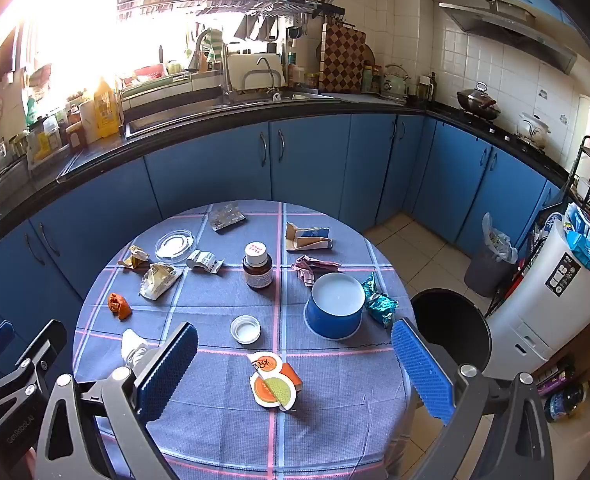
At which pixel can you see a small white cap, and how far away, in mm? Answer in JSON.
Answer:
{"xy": [246, 329], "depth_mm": 309}

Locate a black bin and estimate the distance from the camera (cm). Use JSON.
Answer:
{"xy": [450, 324], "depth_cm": 46.2}

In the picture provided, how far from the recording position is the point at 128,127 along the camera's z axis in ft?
1.927

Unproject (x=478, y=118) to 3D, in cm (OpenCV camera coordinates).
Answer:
(117.1, -79.8, 105.3)

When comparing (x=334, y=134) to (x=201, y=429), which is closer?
(x=201, y=429)

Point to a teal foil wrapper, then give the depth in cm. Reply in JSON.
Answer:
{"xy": [380, 304], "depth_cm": 31.6}

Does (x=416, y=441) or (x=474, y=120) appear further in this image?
(x=474, y=120)

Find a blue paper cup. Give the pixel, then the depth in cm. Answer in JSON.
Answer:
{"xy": [335, 305], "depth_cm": 28.5}

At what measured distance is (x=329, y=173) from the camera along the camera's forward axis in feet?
3.106

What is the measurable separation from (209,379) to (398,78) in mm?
1783

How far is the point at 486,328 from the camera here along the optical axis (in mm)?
360

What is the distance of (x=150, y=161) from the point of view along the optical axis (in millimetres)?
502

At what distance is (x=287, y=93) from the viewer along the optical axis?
103.1 centimetres

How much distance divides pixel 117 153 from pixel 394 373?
700mm

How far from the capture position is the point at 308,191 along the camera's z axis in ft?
3.051

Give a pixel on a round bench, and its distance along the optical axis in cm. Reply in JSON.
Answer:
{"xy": [333, 398], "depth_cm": 23.7}

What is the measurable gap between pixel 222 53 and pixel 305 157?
2.026ft

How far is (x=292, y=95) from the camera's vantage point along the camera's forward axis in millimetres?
971

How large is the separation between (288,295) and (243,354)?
0.115 meters

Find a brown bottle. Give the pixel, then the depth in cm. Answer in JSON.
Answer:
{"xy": [257, 270], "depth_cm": 33.6}

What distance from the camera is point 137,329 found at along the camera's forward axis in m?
0.291

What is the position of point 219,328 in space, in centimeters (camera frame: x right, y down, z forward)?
(-10.7, 12.3, 30.9)

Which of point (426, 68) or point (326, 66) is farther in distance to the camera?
point (426, 68)
